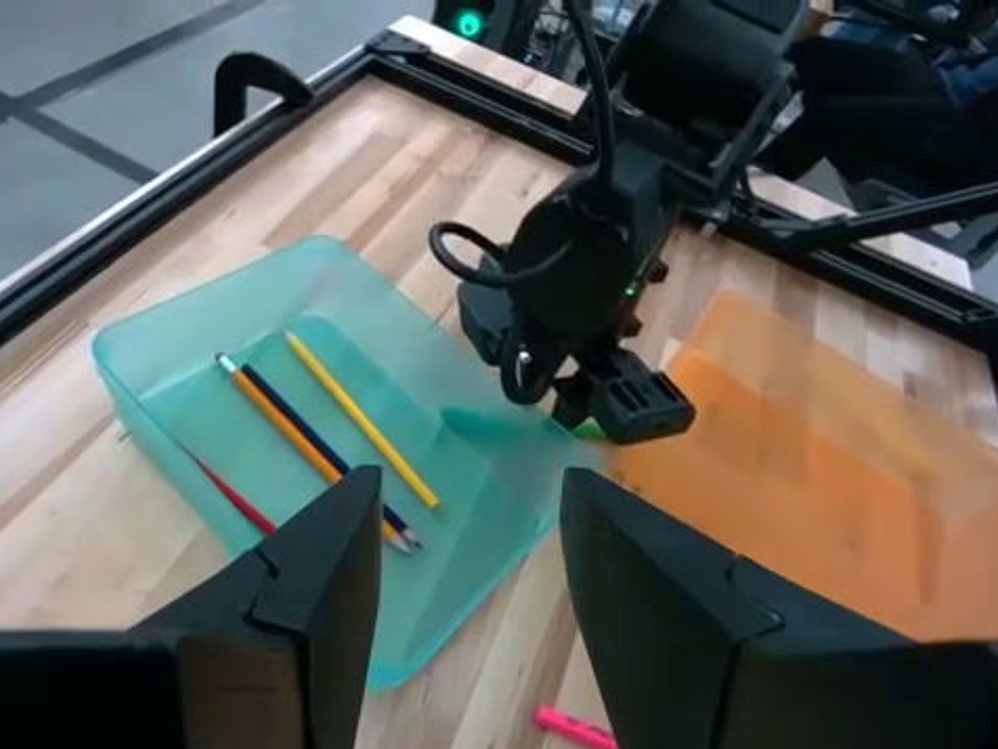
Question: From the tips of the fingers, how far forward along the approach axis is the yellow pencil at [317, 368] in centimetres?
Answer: 36 cm

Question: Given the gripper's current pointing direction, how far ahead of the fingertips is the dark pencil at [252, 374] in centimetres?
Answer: 34 cm

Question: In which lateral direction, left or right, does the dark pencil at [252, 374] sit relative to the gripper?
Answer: Left

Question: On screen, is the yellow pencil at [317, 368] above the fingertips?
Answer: Yes

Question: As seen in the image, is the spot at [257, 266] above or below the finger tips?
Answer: Above

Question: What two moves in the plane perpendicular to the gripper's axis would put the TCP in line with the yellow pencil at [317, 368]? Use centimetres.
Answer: Left: 9 cm, then down: 10 cm

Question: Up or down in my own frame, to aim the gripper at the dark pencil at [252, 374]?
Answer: Down

